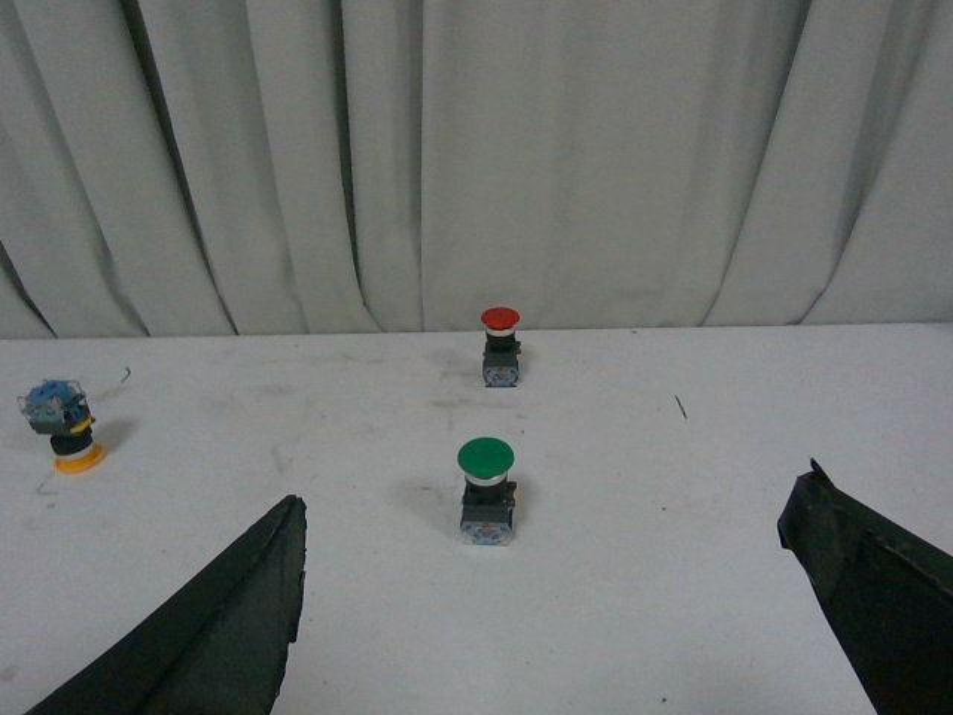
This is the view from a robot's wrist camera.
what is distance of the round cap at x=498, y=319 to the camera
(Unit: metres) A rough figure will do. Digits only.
0.58
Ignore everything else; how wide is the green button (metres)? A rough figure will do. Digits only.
0.04
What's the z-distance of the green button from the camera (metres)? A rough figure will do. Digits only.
0.41
